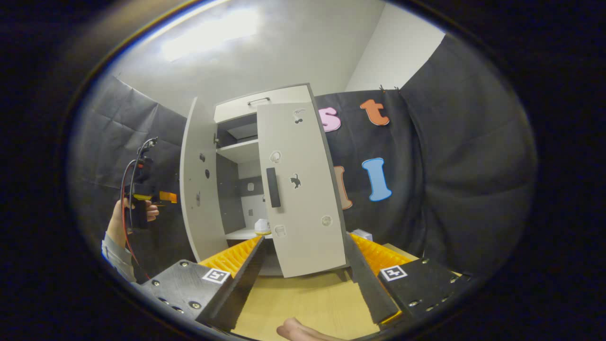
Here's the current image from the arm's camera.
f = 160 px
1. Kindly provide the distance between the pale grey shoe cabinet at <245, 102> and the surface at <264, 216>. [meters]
0.720 m
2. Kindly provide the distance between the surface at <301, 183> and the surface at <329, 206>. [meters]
0.134 m
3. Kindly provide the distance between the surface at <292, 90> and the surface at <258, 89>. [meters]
1.503 m
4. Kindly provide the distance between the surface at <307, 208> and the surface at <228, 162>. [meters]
0.534 m
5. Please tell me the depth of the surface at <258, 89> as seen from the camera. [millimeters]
1749 mm
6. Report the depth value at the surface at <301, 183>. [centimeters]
51.1 cm
